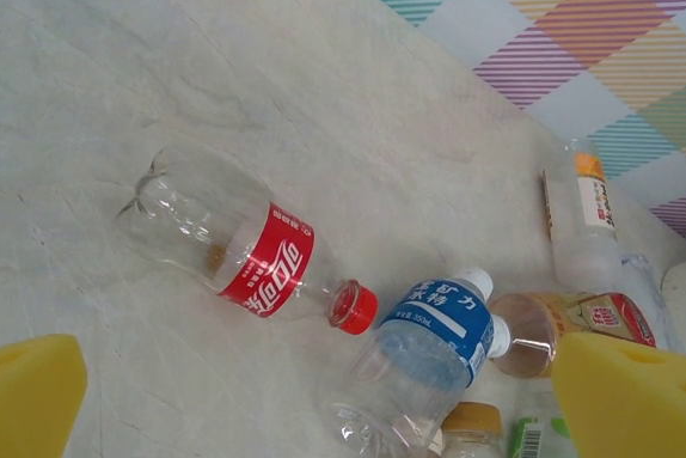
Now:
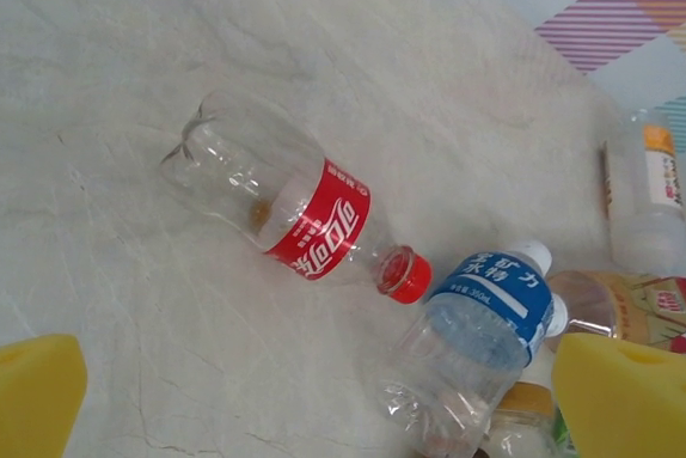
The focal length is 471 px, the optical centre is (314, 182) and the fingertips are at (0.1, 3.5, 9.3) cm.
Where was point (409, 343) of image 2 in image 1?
[358, 370]
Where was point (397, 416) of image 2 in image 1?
[351, 441]
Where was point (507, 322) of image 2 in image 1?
[447, 342]
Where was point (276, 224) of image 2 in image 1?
[227, 267]
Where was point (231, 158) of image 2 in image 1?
[182, 208]
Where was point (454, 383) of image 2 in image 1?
[401, 404]
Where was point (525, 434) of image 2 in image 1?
[478, 453]
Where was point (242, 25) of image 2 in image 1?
[193, 83]
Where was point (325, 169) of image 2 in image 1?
[270, 213]
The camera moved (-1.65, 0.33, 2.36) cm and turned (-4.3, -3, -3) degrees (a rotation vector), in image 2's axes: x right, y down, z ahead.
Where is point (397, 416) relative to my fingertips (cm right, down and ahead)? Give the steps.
In image 1: (351, 441)
Lens distortion: small
With the camera's turn undone = (351, 441) rotated by (4.3, 3, 3) degrees = (362, 400)
Shift in x = 362 - 397 = -35 px
Pixels from centre = 362 - 314 = 48 px
Depth = (focal length * move right - pixels from centre * move ahead) / shift = (471 * (-1.65) - 48 * 2.36) / (-35) = (-777.15 - 113.28) / (-35) = -890.43 / (-35) = 25.4 cm
Right of the camera: about 4.5 cm
Down from the camera: about 12.8 cm
Offset = (right, down, depth) - fingertips = (4.5, 12.8, 25.4) - (0.1, 3.5, 9.3) = (4.4, 9.3, 16.1) cm
If I closed now, would that point be between the fingertips? no
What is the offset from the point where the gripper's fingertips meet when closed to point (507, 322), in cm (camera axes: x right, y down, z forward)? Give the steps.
In image 1: (447, 342)
Lens distortion: small
With the camera's turn undone = (447, 342) rotated by (4.3, 3, 3) degrees = (463, 313)
Shift in x = 463 - 507 = -44 px
Pixels from centre = 463 - 314 = 149 px
Depth = (focal length * move right - pixels from centre * move ahead) / shift = (471 * (-1.65) - 149 * 2.36) / (-44) = (-777.15 - 351.64) / (-44) = -1128.79 / (-44) = 25.7 cm
Right of the camera = (x - centre x) * depth / focal length = (507 - 314) * 25.7 / 471 = 10.5 cm
Down from the camera = (y - centre y) * depth / focal length = (322 - 182) * 25.7 / 471 = 7.6 cm
Offset = (right, down, depth) - fingertips = (10.5, 7.6, 25.7) - (0.1, 3.5, 9.3) = (10.4, 4.1, 16.4) cm
If I closed now, would that point be between the fingertips? no
